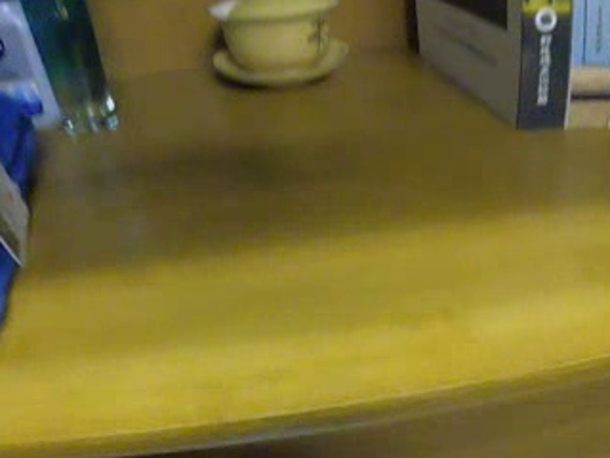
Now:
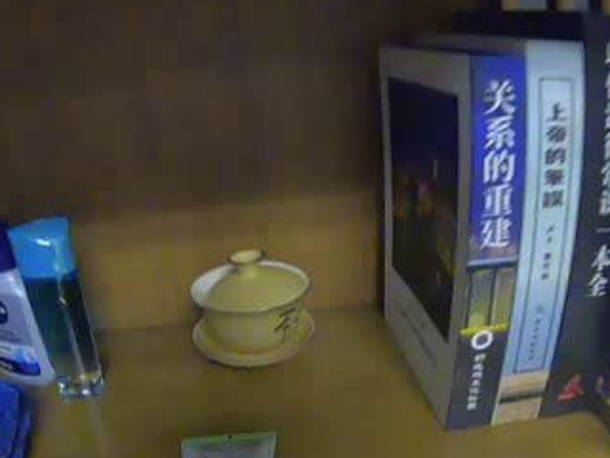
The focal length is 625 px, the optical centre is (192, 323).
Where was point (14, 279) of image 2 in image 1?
[11, 7]
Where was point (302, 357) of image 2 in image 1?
[338, 78]
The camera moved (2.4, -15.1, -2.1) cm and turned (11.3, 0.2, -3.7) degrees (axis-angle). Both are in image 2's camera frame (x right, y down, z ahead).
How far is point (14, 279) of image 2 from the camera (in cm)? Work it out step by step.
In image 1: (11, 7)
Lens distortion: too large to triangulate
Estimated depth ~ 43.4 cm
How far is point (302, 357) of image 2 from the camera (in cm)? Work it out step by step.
In image 1: (338, 78)
Lens distortion: too large to triangulate
Estimated depth ~ 47.2 cm
